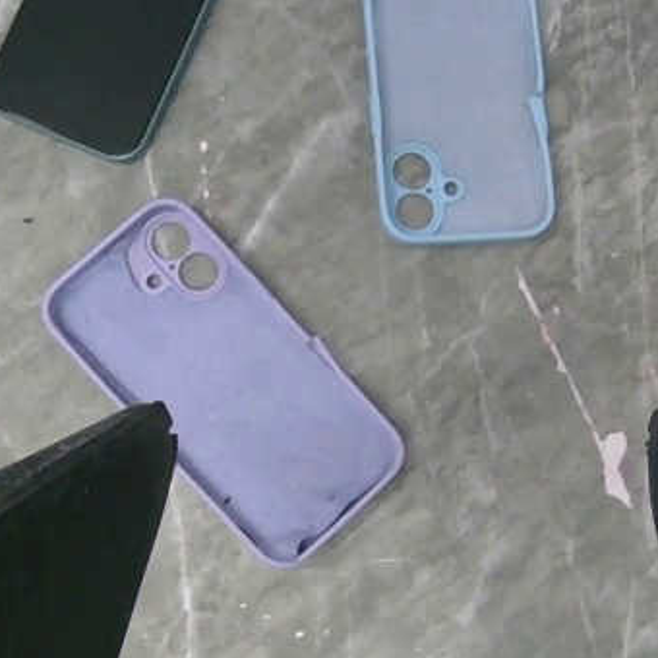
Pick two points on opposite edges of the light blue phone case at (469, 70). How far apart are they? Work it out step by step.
Actual size ≈ 7.8 cm
Opposite edges: (368, 79), (541, 64)
Apparent size = √((541 − 368)² + (79 − 64)²) = 174 px
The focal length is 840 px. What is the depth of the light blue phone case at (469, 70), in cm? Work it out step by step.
Distance from the camera = focal length × actual size ÷ apparent size = 840 × 7.8 ÷ 174 = 37.7 cm
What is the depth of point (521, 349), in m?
0.365
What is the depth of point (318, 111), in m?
0.365
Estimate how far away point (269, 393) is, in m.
0.349
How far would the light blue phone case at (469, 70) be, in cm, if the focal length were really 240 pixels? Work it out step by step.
Distance from the camera = focal length × actual size ÷ apparent size = 240 × 7.8 ÷ 174 = 10.8 cm
